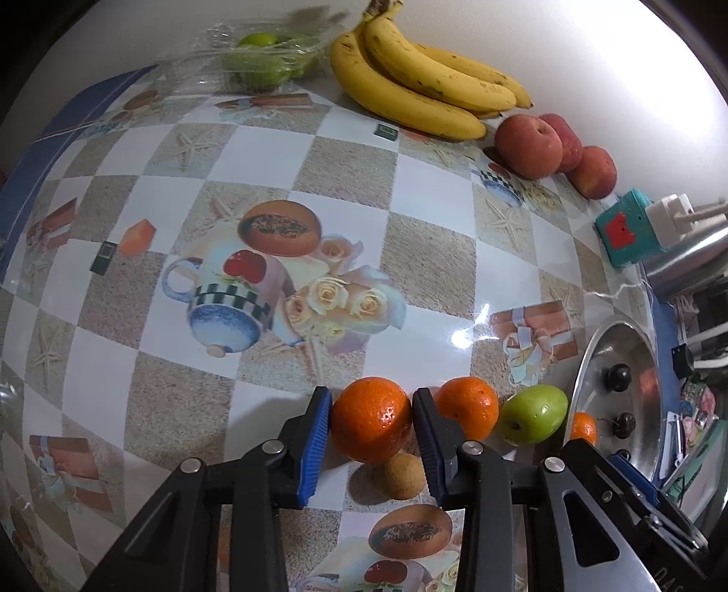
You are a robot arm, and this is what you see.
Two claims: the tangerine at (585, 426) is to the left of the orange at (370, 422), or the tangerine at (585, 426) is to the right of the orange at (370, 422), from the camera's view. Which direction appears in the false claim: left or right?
left
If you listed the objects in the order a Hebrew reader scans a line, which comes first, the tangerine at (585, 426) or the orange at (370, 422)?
the tangerine
